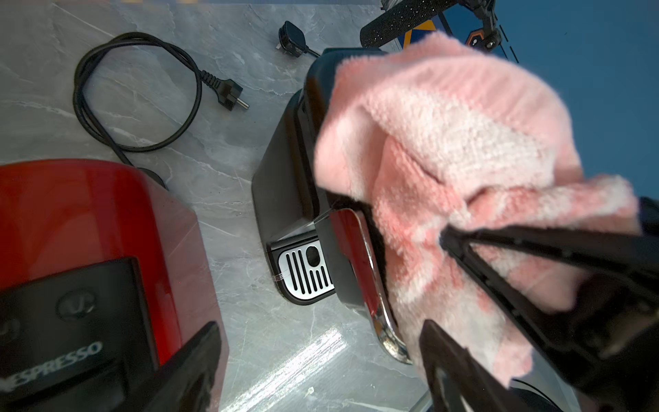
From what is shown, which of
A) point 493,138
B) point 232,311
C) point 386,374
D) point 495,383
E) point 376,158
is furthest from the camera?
point 386,374

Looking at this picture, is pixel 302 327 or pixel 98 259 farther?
pixel 302 327

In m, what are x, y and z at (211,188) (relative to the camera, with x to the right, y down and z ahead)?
(-0.156, -0.018, 0.325)

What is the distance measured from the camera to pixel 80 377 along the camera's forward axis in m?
0.099

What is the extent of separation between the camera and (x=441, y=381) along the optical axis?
8.4 centimetres

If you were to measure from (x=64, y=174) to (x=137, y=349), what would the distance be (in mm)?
90

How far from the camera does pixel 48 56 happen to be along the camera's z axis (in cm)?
28.6

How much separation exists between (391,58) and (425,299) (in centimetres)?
10.1

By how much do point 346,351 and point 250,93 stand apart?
411 millimetres

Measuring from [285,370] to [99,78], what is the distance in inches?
17.26

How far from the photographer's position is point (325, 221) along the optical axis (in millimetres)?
173

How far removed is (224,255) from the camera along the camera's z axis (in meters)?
0.314

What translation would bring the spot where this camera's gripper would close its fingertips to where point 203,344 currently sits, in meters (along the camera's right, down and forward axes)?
(-0.041, -0.005, -0.016)

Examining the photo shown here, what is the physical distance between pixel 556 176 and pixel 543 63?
0.499 m

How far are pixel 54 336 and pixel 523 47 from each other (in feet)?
2.215

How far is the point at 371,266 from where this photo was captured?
0.425ft

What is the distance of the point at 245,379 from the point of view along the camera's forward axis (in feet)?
0.959

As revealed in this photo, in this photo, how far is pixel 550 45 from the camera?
1.319 feet

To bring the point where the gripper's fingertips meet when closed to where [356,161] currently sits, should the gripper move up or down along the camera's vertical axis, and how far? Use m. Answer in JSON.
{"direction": "up", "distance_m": 0.069}

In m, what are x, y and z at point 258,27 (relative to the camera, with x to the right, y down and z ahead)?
(-0.114, -0.295, 0.415)

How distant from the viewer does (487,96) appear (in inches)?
3.23

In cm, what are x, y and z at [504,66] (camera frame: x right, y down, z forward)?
(6.3, -4.4, 8.0)

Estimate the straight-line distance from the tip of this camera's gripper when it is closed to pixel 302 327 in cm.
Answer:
26.6

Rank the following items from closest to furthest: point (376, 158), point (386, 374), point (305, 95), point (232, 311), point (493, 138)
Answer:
point (493, 138)
point (376, 158)
point (305, 95)
point (232, 311)
point (386, 374)

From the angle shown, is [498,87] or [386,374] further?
[386,374]

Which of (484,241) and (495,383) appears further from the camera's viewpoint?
(484,241)

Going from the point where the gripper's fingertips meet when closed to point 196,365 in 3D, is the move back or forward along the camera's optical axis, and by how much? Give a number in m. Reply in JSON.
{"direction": "back", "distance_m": 0.021}
